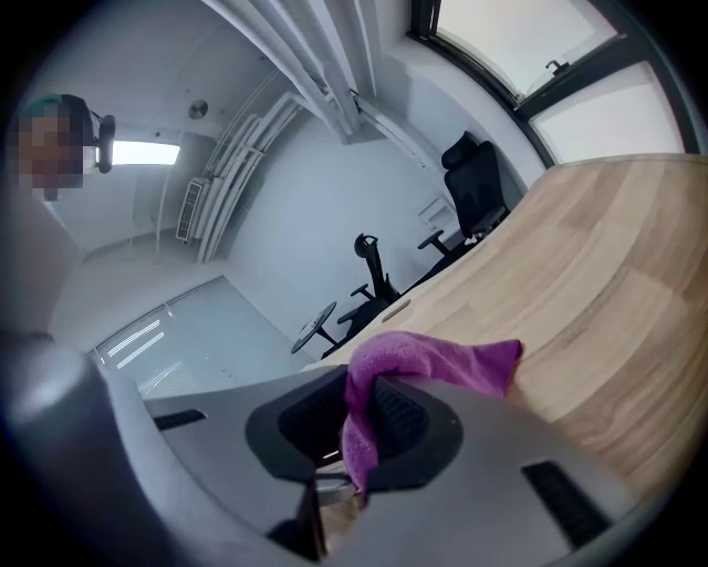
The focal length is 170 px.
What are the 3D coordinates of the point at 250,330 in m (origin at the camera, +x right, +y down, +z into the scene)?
(-1.593, 0.701, 2.177)

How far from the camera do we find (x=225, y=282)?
89.51 inches

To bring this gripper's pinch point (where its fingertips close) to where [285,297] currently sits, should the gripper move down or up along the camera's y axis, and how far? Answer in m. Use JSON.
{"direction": "down", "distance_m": 0.162}

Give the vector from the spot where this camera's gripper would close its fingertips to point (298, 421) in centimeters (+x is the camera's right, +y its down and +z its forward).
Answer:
(-2.1, 1.2, -4.3)

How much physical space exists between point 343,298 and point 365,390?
2.199 meters

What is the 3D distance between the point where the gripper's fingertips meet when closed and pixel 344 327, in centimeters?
242.5

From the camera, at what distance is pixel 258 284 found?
2.445m

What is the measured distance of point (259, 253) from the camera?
228.7 cm

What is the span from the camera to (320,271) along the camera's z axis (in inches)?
86.74

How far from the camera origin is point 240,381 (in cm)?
164.8

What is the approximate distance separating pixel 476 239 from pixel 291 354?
2.754 metres

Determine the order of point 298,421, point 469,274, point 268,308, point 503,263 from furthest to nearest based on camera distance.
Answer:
point 268,308, point 469,274, point 503,263, point 298,421

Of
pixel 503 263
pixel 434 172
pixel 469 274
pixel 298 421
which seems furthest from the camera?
pixel 434 172

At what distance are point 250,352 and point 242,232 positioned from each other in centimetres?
180.9

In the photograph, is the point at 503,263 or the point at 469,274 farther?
the point at 469,274

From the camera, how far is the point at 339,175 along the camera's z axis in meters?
1.772

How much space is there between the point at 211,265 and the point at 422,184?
326.1 centimetres

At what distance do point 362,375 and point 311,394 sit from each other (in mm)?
34

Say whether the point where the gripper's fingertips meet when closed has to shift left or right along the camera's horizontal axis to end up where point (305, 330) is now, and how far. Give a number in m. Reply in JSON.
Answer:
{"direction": "left", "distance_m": 0.549}

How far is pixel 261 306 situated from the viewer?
2.527 m

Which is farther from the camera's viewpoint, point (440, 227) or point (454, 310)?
point (440, 227)

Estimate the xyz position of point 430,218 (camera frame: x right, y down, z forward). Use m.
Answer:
(0.832, -0.739, 1.754)

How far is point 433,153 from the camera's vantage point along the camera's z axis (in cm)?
121.1

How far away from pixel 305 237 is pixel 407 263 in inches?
52.69

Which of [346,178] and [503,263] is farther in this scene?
[346,178]

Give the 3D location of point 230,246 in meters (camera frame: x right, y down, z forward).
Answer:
(-2.142, -0.620, 2.376)

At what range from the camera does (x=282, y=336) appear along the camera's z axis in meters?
2.523
